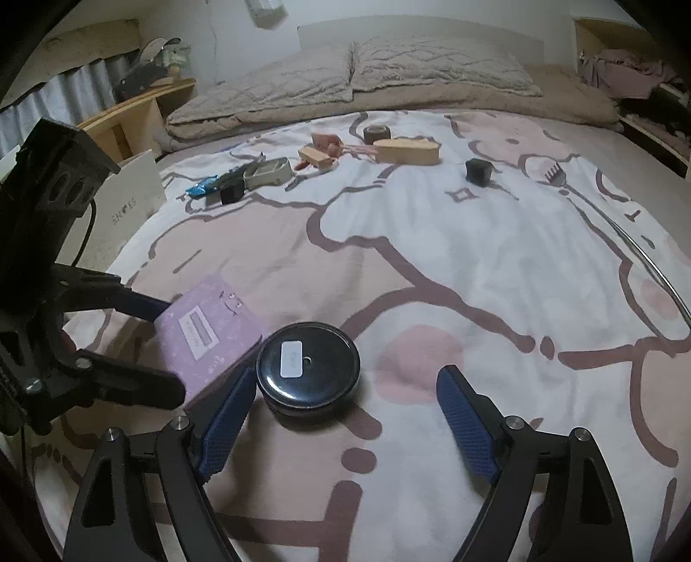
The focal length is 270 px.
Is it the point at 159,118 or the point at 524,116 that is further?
the point at 159,118

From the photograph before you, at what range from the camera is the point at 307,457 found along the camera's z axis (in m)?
0.098

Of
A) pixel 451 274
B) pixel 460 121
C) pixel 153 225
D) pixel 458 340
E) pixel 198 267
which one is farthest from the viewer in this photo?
pixel 460 121

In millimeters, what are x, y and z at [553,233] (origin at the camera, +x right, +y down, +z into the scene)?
(170, -52, 167)

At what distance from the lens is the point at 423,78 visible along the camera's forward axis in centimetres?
60.7

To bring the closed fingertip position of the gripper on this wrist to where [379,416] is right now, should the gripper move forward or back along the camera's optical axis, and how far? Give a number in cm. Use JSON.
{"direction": "back", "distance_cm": 2.2}

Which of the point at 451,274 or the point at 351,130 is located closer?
the point at 451,274

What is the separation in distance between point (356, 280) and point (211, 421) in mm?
117

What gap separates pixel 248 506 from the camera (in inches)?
3.24

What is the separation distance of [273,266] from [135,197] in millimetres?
347

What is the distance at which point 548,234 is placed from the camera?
168 mm

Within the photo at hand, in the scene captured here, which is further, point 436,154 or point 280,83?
point 280,83

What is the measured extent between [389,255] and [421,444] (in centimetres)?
12.0

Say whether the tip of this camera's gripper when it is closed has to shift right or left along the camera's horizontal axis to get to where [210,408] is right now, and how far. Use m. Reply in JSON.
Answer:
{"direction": "left", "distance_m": 0.049}

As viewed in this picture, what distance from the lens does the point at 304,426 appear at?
0.353 feet

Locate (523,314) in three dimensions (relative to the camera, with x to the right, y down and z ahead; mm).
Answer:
(98, 10, 127)

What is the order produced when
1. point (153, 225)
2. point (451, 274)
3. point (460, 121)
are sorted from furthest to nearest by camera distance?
point (460, 121)
point (153, 225)
point (451, 274)

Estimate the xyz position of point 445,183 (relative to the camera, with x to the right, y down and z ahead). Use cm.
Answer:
(9.9, -11.6, 24.2)

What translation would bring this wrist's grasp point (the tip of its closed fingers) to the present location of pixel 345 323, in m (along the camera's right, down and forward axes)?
(-0.003, -0.022, 0.015)

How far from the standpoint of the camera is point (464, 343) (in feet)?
0.403

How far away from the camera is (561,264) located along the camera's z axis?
14.4 cm

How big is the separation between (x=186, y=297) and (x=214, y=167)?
15.32 inches

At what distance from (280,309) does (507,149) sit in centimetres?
38.8

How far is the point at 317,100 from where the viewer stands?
0.661 meters

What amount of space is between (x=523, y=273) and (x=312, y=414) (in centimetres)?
15.0

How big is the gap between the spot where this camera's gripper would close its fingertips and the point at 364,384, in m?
0.013

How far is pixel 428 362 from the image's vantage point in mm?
120
